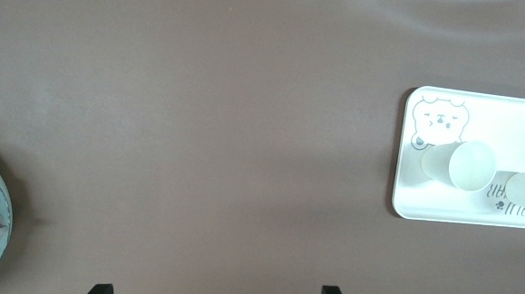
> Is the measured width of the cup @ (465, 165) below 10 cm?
yes
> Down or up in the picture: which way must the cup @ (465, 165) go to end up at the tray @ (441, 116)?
up
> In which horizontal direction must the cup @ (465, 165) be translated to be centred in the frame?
left
